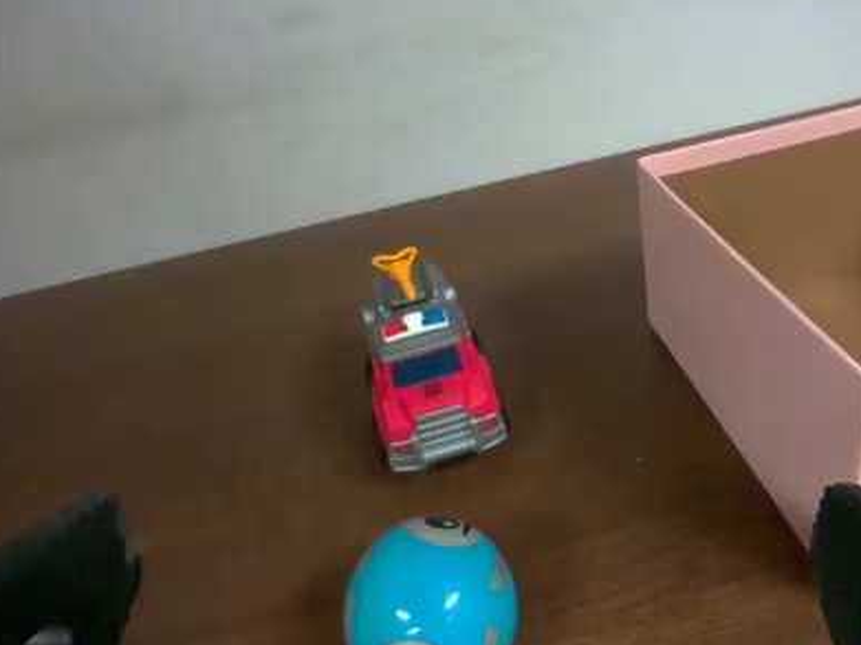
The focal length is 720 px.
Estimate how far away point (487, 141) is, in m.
0.621
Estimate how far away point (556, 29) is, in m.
0.583
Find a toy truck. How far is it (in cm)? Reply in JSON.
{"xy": [441, 419], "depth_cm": 32.8}
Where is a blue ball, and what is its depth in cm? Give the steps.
Position in the image: (430, 591)
Edges: (349, 593), (514, 593)
Size in pixels = 514 − 349 = 165 px
Physical size ≈ 5.5 cm
Distance = focal length × physical size / size in pixels = 720 × 5.5 / 165 = 24.0 cm
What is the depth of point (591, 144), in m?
0.635
